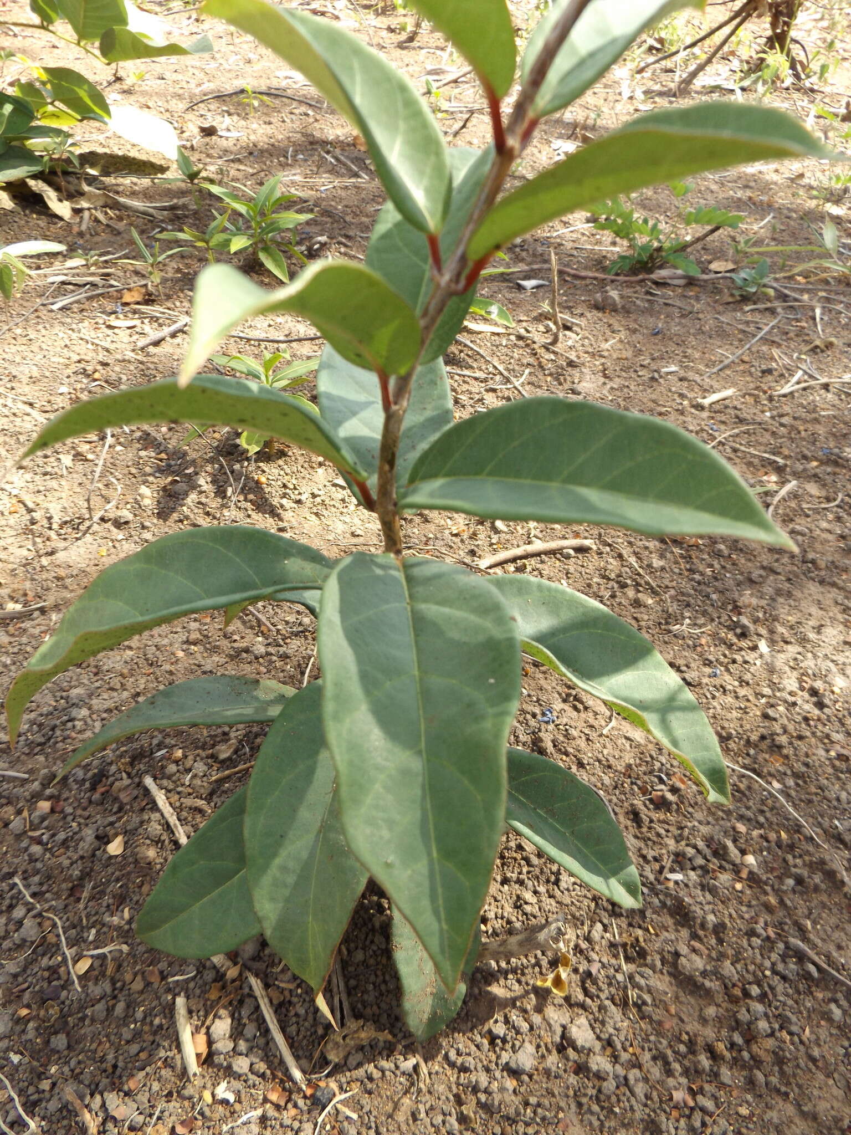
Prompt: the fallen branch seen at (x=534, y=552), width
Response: around 0.006 m

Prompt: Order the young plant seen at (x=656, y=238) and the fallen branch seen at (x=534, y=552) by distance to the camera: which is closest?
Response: the fallen branch

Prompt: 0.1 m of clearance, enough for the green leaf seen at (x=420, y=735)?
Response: yes

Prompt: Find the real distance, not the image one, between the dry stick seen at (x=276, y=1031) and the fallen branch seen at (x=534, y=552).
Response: around 0.279 m

